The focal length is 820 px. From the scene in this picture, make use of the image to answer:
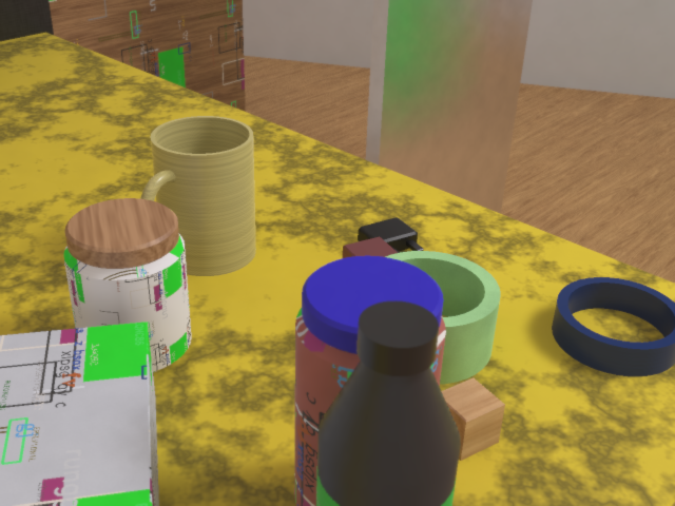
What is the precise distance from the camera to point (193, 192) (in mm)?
629

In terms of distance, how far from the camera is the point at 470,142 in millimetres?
1879

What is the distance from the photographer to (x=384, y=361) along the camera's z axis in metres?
0.297

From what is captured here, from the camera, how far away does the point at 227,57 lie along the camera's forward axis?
2.318 m

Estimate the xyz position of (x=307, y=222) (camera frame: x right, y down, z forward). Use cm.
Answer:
(-2.7, -2.7, 75.0)

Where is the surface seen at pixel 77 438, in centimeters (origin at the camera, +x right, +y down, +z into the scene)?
(-13.2, 9.4, 41.9)

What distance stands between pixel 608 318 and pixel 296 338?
1.069ft

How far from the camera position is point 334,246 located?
2.348ft

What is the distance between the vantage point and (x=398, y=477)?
0.309 meters

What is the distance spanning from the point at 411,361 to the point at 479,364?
0.283 meters

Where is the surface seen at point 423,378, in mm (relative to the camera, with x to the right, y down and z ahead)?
(32, 47, 309)

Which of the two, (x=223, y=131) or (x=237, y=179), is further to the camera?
(x=223, y=131)

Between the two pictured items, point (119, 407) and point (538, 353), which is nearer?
point (119, 407)

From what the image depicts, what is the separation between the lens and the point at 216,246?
655 mm

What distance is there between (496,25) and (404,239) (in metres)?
1.205

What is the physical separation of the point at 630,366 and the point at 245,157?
1.050ft

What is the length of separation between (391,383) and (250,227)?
1.269 ft

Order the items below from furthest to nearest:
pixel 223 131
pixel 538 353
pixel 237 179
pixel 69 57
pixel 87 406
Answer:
1. pixel 69 57
2. pixel 223 131
3. pixel 237 179
4. pixel 538 353
5. pixel 87 406

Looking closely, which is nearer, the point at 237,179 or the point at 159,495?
the point at 159,495

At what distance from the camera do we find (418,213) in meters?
0.773

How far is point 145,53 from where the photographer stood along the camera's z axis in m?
2.109

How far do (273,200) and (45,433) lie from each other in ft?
1.317

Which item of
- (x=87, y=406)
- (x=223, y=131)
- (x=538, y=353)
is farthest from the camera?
(x=223, y=131)
